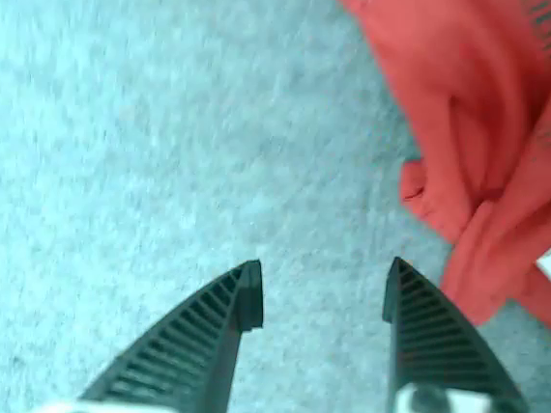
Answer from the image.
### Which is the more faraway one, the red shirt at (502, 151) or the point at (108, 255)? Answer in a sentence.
Measured from the camera, the farther of the red shirt at (502, 151) and the point at (108, 255) is the point at (108, 255).

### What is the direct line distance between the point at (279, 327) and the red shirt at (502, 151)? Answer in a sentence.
Measured in 3D, the distance from the point at (279, 327) to the red shirt at (502, 151) is 167 mm.

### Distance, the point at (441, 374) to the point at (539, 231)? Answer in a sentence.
distance from the point at (441, 374) to the point at (539, 231) is roughly 184 mm

